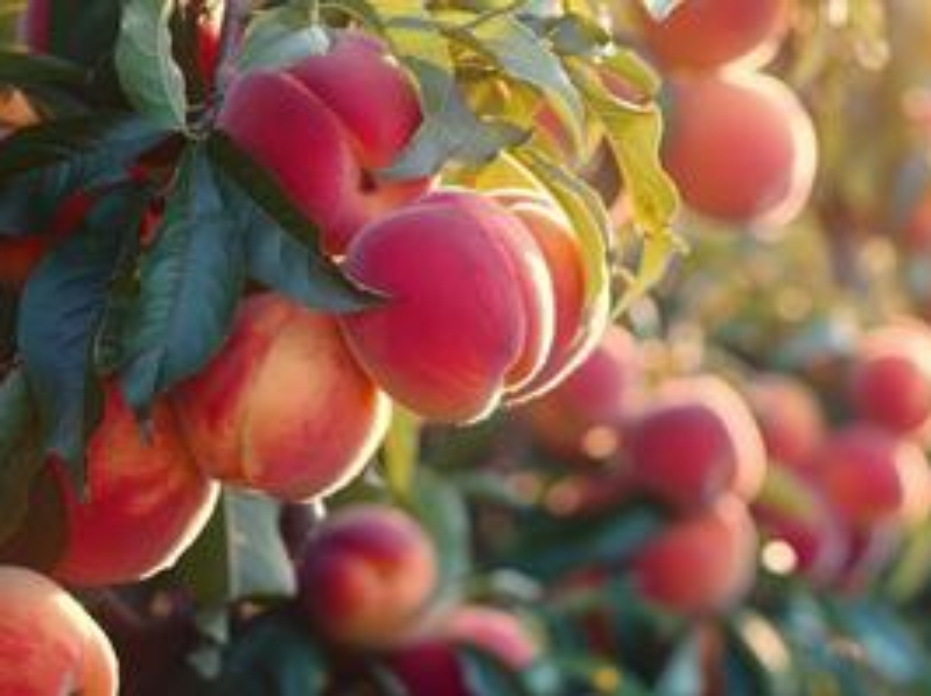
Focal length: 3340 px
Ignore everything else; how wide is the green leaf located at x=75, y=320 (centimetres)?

Around 2.5 centimetres, I'd say.

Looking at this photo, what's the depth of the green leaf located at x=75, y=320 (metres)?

Roughly 0.995 metres.

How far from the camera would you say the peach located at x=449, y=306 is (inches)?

Maybe 40.8 inches.

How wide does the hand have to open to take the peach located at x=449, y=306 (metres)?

Something like 0.071 metres.

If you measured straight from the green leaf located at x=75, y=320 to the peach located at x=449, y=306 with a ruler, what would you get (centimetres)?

It comes to 11.4 centimetres.

